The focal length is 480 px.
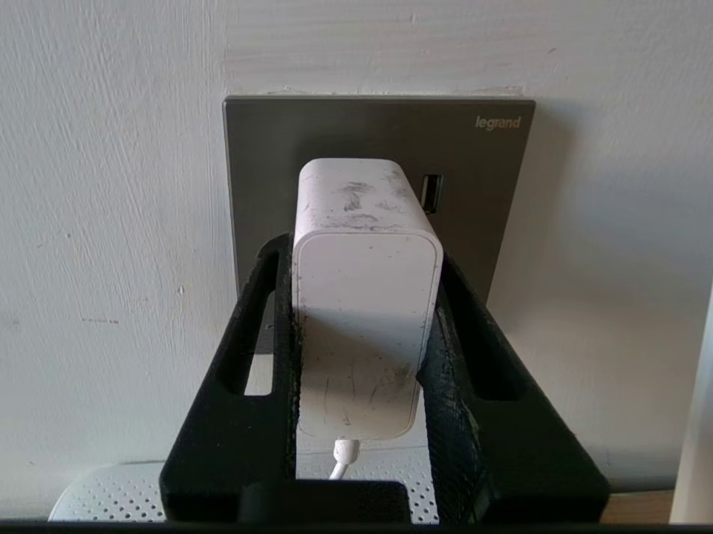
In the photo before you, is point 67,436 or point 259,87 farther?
point 67,436

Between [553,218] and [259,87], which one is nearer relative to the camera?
[259,87]

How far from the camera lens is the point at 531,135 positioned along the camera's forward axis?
156 millimetres

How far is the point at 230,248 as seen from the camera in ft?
0.53

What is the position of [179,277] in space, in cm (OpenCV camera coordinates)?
(-6.2, 0.3, 16.4)

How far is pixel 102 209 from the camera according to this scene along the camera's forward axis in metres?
0.15

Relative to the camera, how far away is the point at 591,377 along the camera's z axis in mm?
212

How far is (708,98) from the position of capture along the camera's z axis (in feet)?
0.53

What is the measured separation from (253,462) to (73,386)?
0.15 m

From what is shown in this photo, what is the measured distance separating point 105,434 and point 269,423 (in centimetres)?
15.9

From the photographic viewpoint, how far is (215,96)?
0.14 metres

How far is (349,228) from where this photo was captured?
0.10m

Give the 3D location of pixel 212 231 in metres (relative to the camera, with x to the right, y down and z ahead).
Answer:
(-0.048, -0.012, 0.157)

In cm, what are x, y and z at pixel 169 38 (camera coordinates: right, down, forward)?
(-5.0, -6.2, 12.7)

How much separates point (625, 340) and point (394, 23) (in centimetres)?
15.4

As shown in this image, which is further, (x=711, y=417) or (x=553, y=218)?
(x=553, y=218)

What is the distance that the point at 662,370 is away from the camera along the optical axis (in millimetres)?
218

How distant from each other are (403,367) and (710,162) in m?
0.14

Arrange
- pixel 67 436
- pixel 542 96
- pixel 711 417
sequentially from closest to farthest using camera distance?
pixel 711 417, pixel 542 96, pixel 67 436

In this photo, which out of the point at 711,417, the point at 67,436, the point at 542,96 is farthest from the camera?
the point at 67,436

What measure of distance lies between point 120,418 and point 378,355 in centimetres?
13.9

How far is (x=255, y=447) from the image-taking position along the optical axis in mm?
69

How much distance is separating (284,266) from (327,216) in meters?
0.02
